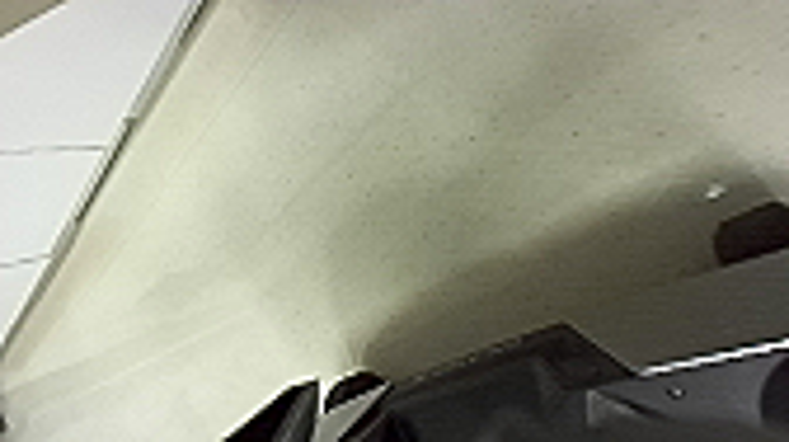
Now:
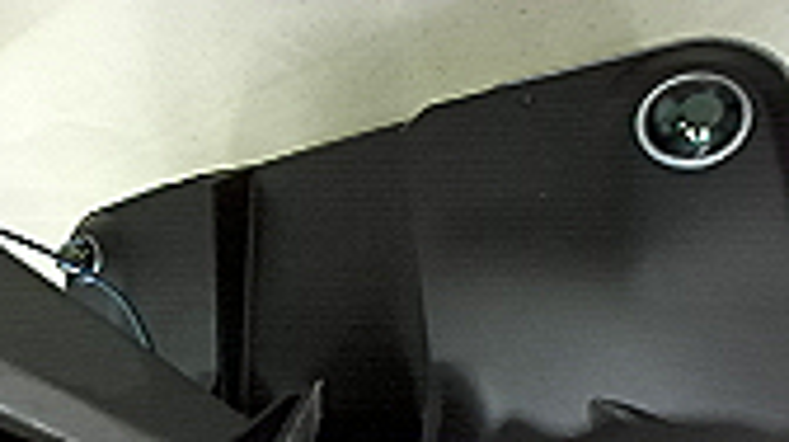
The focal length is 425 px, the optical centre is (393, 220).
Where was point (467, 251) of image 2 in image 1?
out of view
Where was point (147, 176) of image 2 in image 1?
[272, 356]
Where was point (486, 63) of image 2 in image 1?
[551, 195]
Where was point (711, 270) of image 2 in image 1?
out of view
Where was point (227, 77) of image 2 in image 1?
[308, 258]
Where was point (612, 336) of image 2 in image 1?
out of view
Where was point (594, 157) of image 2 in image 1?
out of view
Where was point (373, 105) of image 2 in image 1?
[453, 258]
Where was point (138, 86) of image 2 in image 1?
[235, 281]
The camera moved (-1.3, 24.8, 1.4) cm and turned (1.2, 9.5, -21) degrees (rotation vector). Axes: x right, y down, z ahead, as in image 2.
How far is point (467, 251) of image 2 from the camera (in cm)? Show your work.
Match in image 1: out of view, so can't triangulate
Depth ≈ 28.4 cm
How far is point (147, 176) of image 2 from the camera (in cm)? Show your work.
Match in image 1: (272, 356)
Lens distortion: small
Corrected for the turn = (272, 356) rotated by (-1.2, -9.5, 21) degrees = (145, 306)
Parallax in y = 306 − 176 = 130 px
Pixels from centre = 306 − 220 = 86 px
Depth = (focal length × move down − pixels from centre × move ahead) ÷ parallax = (425 × 24.8 − 86 × 1.4) ÷ 130 = (10540 − 120.4) ÷ 130 = 10419.6 ÷ 130 = 80.2 cm
